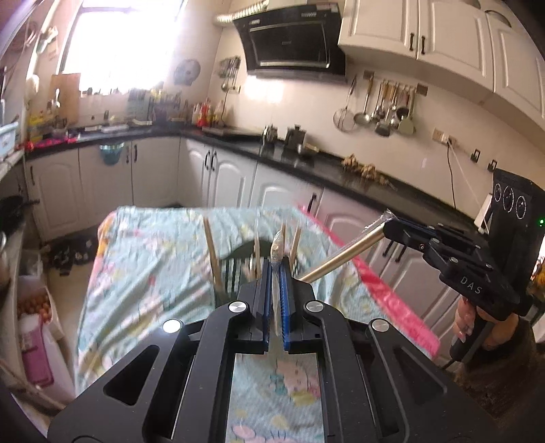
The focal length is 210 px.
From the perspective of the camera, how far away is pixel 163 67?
1.43 meters

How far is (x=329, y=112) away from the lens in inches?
50.33

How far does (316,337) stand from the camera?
6.7cm

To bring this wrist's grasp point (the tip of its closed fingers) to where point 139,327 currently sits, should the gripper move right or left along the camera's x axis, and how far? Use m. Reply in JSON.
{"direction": "left", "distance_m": 0.251}

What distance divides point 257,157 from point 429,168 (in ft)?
3.37

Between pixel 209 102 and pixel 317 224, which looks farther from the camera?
pixel 209 102

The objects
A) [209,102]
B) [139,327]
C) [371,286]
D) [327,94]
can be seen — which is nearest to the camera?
[139,327]

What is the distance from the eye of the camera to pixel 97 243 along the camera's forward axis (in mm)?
1094

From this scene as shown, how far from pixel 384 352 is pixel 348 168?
121.7 cm

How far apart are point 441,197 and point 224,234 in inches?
48.98

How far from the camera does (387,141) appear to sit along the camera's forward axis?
1110 mm

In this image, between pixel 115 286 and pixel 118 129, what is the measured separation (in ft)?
4.49

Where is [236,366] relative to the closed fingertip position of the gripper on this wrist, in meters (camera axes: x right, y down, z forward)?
(-0.061, 0.223, 0.162)

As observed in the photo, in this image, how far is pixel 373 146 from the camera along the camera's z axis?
117.4 cm

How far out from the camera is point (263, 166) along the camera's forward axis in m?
1.05

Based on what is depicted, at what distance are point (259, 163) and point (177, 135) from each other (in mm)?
838

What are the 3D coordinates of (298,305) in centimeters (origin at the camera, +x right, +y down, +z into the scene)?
(1.1, 3.7, 8.2)

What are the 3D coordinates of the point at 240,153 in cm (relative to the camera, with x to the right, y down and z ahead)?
(-17.5, -34.9, 110.2)

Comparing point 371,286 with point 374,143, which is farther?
point 374,143

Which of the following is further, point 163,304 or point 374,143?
point 374,143

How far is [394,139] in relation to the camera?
107.7 cm

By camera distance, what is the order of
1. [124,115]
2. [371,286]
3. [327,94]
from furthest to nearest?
[124,115]
[327,94]
[371,286]

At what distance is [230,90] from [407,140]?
162.8 centimetres

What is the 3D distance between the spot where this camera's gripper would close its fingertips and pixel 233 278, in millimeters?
288

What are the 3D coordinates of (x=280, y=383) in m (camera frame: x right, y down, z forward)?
(0.013, 0.283, 0.275)

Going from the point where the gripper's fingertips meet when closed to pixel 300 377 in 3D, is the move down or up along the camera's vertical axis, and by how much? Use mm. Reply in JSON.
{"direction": "down", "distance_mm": 248}

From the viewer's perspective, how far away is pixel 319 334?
2.63 inches
